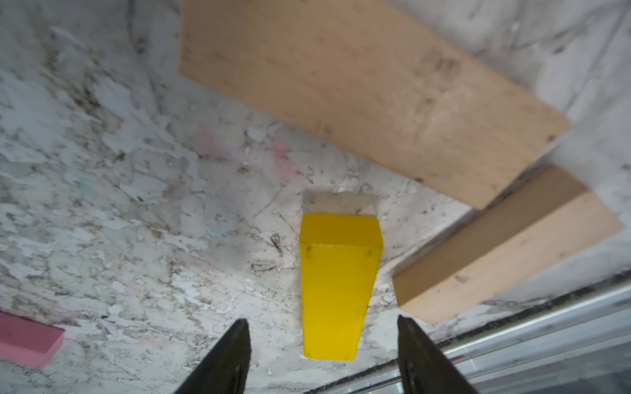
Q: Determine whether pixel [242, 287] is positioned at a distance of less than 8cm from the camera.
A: Nope.
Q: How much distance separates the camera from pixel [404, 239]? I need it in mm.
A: 100mm.
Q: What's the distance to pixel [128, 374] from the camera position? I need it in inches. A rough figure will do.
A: 8in.
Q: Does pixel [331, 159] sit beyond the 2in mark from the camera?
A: Yep.
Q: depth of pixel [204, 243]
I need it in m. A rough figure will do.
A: 0.11m.
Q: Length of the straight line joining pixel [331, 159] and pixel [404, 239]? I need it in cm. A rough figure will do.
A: 5cm.
